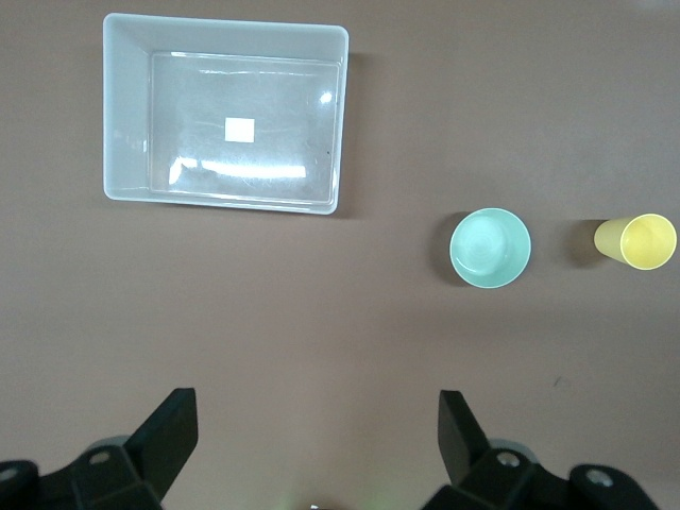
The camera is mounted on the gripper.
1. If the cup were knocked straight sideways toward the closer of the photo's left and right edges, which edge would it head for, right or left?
right
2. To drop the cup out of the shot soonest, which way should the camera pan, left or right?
left
